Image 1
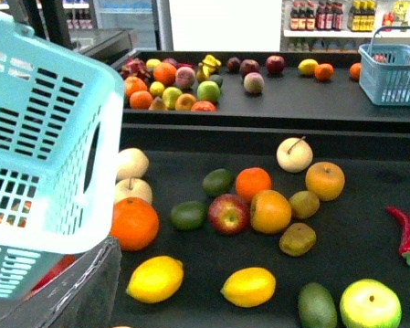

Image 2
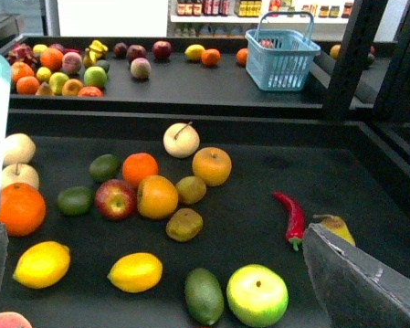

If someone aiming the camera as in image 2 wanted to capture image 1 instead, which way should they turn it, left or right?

left

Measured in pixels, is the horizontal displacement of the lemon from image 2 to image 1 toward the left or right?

right

